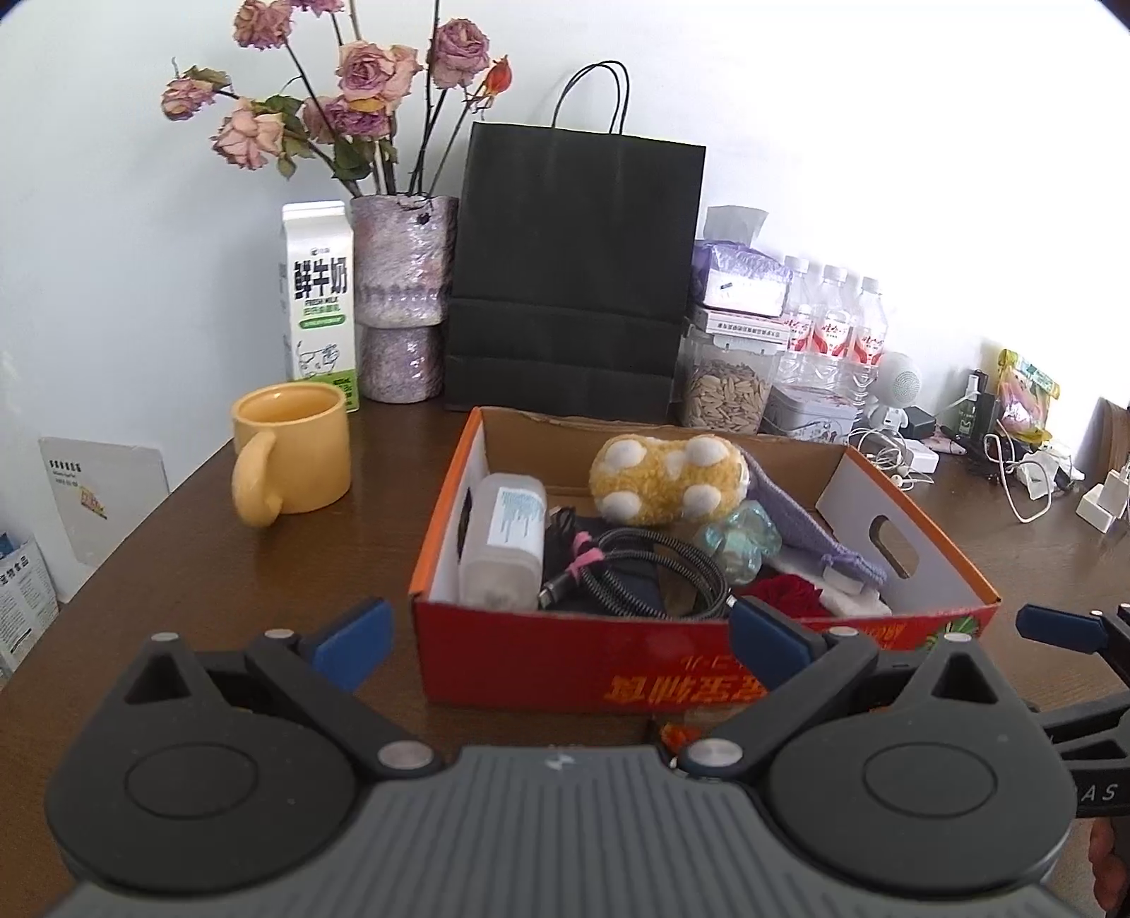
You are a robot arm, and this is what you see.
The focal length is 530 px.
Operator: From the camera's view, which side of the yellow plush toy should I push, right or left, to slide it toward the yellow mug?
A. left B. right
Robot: B
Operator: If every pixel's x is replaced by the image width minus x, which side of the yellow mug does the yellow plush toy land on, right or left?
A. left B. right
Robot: A
